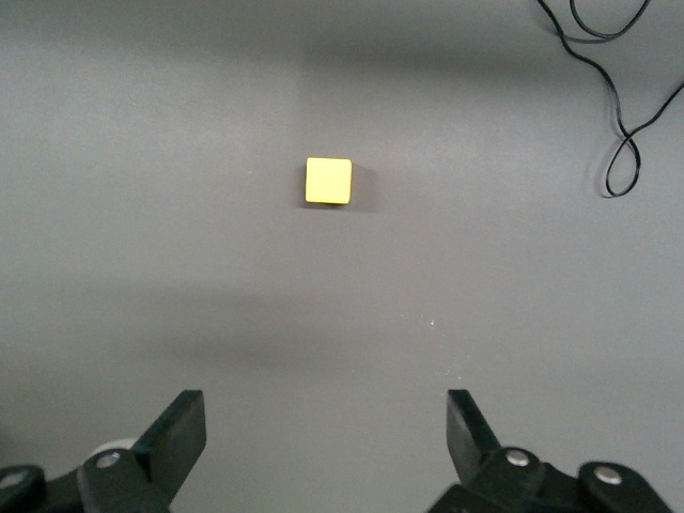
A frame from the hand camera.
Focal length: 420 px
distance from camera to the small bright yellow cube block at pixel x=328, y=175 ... 0.482 m
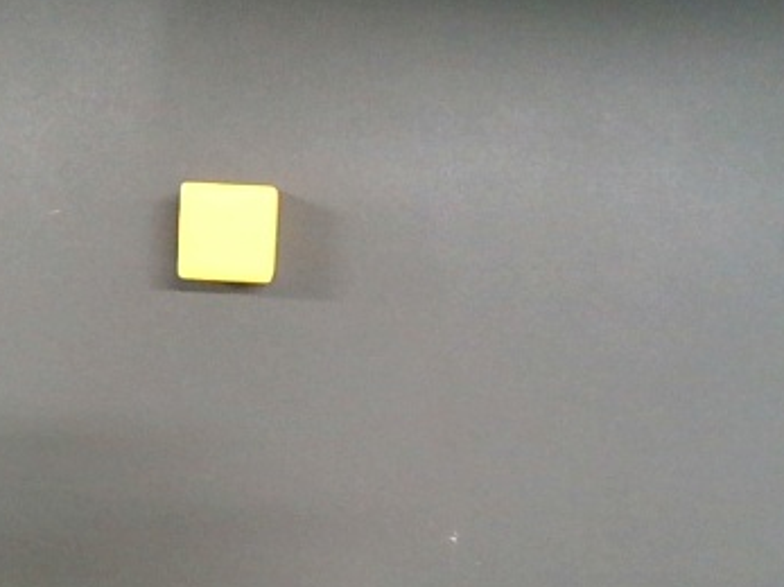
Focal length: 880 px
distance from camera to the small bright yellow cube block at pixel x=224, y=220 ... 0.463 m
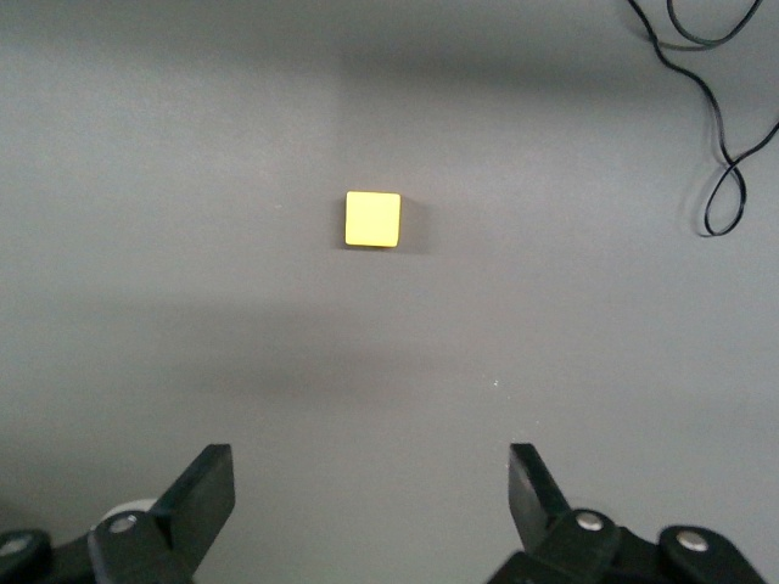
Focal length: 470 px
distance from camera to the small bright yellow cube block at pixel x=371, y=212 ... 0.456 m
